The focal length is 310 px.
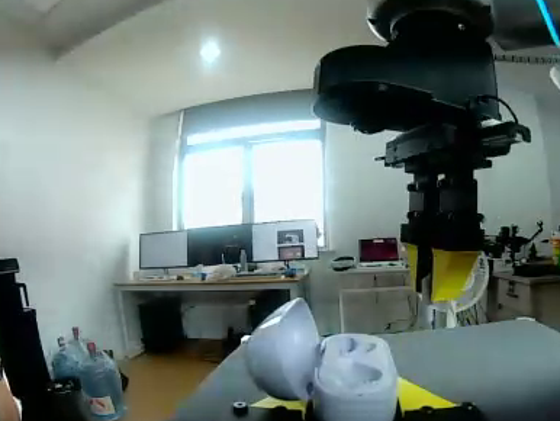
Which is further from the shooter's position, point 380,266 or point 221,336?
point 221,336

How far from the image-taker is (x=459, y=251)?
0.144 m

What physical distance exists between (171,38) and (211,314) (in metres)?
2.499

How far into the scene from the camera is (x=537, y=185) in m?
2.204

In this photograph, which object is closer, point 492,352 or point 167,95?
point 492,352

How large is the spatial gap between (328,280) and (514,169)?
2128mm

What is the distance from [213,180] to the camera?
3224 millimetres

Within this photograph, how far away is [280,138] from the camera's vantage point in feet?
10.150

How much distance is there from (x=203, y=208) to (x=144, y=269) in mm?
889

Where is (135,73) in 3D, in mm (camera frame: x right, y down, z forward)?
(-1388, -1291, 2407)

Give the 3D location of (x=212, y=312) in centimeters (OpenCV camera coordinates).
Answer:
(-69.4, 96.4, 284.1)

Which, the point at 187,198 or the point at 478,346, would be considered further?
the point at 187,198

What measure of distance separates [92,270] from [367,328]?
2.420m

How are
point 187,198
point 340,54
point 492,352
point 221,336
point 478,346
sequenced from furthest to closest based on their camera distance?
point 187,198 → point 221,336 → point 478,346 → point 492,352 → point 340,54

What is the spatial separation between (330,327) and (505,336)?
7.258ft

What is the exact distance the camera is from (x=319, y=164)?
2979 millimetres

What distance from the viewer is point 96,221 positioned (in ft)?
7.739

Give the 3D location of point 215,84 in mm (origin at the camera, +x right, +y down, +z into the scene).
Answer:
(-688, -1249, 2830)

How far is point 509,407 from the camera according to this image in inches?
8.54

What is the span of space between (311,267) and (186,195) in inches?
63.10

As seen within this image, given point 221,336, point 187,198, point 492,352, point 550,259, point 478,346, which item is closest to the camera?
point 492,352

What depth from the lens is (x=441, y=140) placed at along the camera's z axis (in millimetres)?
144

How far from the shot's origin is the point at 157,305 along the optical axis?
280.3 cm
